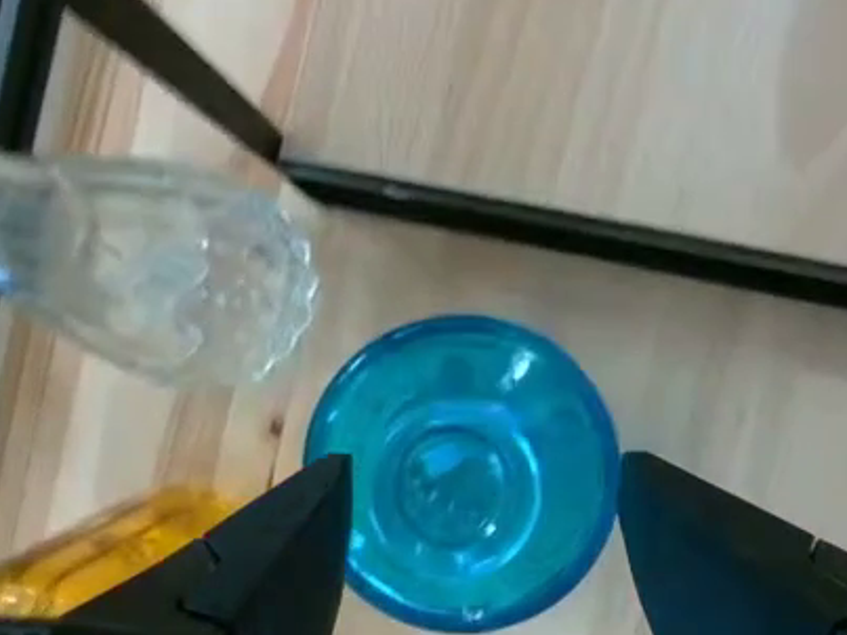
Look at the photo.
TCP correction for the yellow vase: left 0.097 m, down 0.041 m
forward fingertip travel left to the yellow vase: 0.028 m
